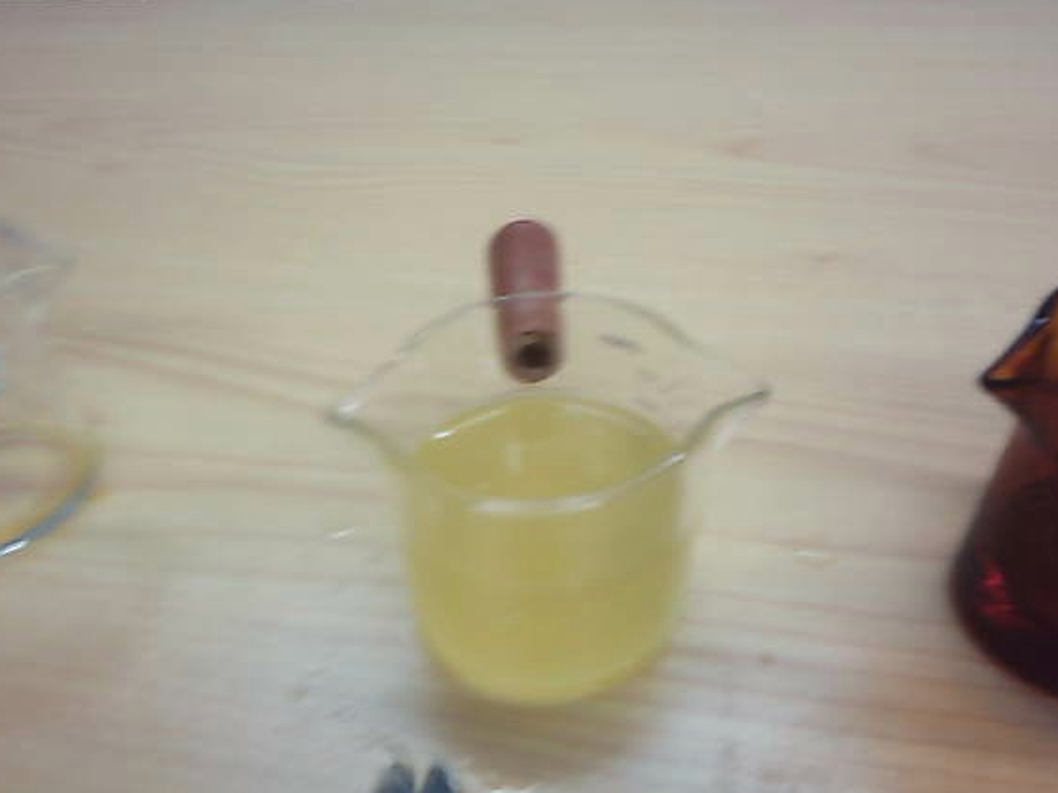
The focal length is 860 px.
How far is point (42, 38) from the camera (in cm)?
50.3
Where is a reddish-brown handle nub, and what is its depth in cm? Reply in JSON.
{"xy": [525, 275], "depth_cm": 19.7}
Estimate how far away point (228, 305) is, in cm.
27.7
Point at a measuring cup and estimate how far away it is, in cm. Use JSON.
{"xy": [563, 616], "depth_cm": 15.4}
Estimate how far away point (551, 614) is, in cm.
15.3
